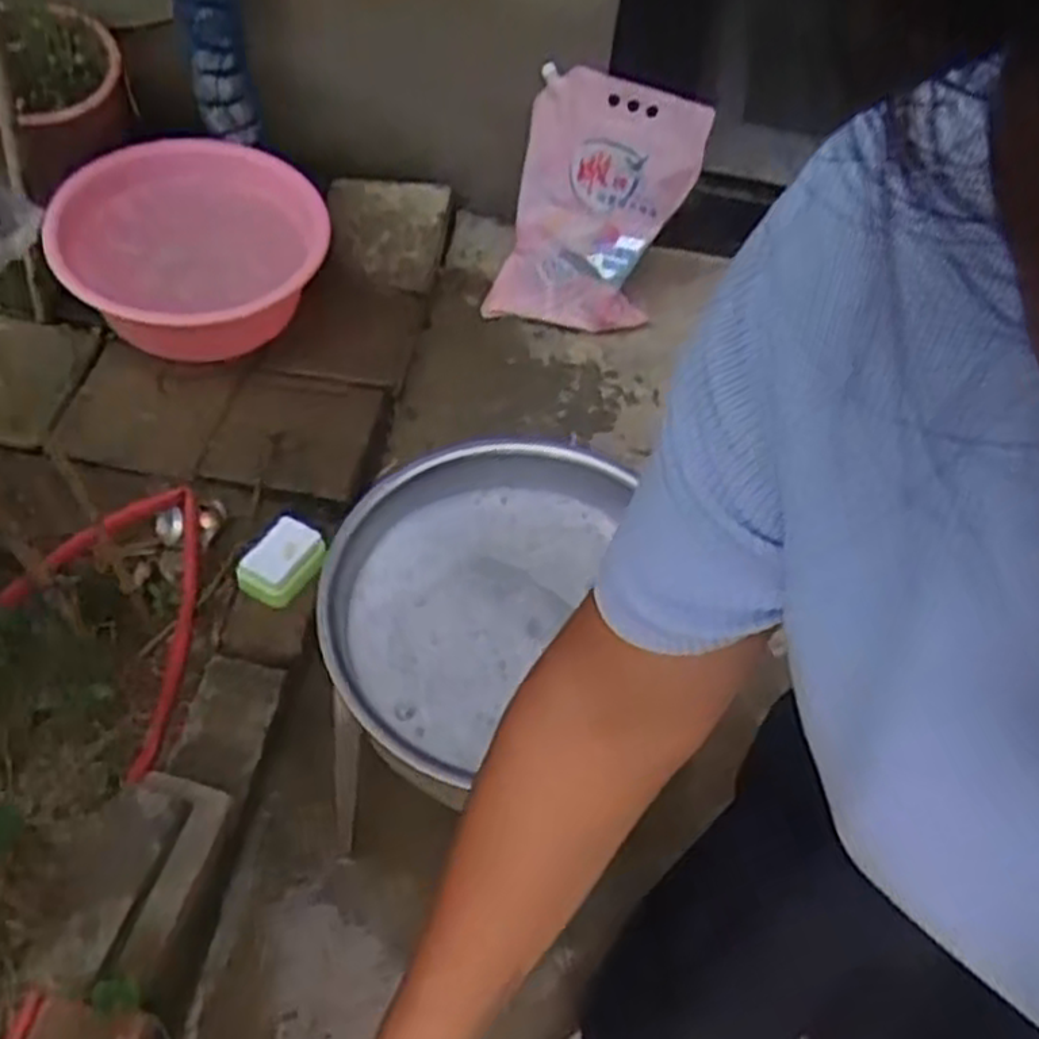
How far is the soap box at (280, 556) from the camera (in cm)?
136.9
